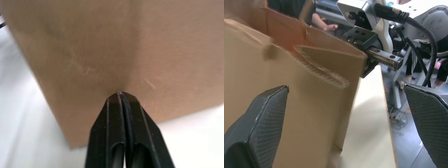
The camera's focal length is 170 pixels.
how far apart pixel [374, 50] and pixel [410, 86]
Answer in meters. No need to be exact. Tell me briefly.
The 3D distance between pixel [374, 50] and pixel [410, 86] comes to 0.11 m.
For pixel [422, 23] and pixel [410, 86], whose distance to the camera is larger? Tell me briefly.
Of pixel [422, 23] and pixel [410, 86], the more remote from the camera is pixel [422, 23].
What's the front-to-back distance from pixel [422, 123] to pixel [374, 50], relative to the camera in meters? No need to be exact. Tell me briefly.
Compared with pixel [422, 123], pixel [374, 50] is farther from the lens by 0.12 m.
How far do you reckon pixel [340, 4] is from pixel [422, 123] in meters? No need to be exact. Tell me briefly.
The direct distance between pixel [340, 4] and pixel [422, 123] works out to 0.16 m.
